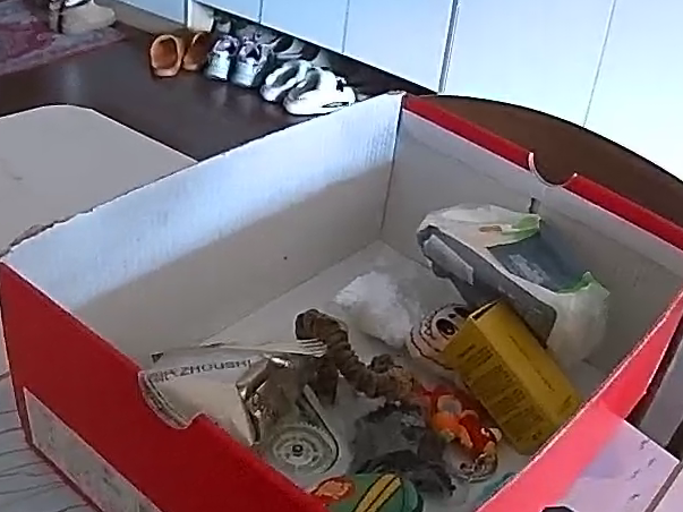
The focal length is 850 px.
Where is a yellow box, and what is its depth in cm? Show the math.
Pixel: (502, 363)
Edges: (479, 401), (545, 349)
Size in the image = sqrt((545 - 479)^2 + (401 - 349)^2) = 84 px
Real size: about 4.3 cm
Distance = focal length * real size / size in the image = 850 * 4.3 / 84 = 43.5 cm
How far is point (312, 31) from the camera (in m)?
2.40
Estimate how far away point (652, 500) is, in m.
0.40
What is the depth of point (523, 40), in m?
1.92
